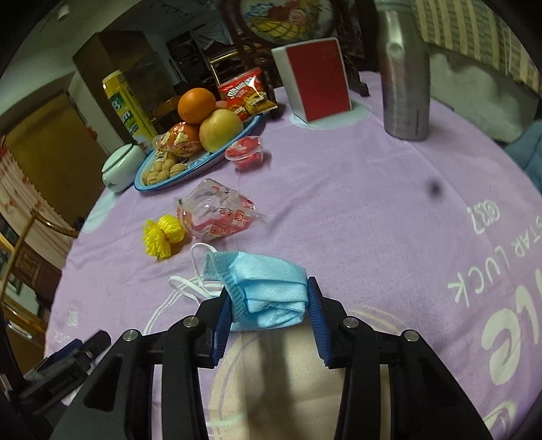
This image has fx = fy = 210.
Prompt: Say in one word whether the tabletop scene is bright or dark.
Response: Bright

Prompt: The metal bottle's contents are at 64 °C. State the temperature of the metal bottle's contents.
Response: 64 °C

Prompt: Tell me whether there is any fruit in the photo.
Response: Yes, there is fruit in the photo.

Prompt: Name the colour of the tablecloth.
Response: Light purple

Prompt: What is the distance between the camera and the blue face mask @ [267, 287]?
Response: 0.106 meters.

